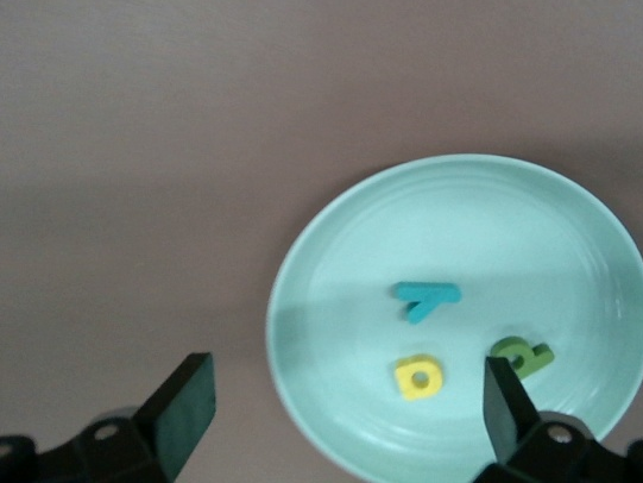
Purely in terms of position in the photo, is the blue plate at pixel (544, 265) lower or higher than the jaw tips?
higher

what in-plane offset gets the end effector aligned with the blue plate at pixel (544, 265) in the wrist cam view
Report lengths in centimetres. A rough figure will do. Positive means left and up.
(-10, 1)

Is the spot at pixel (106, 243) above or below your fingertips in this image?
above

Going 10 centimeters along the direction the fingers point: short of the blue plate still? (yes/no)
no

